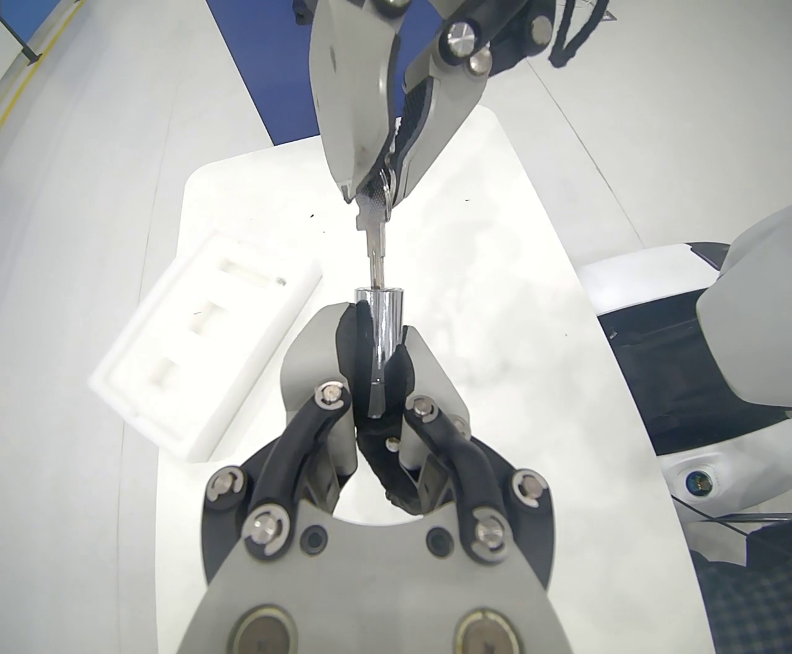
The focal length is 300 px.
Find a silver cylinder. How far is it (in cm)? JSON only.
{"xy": [386, 303], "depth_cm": 10.7}
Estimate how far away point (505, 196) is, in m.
0.459
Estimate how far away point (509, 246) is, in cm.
42.7
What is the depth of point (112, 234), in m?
1.365
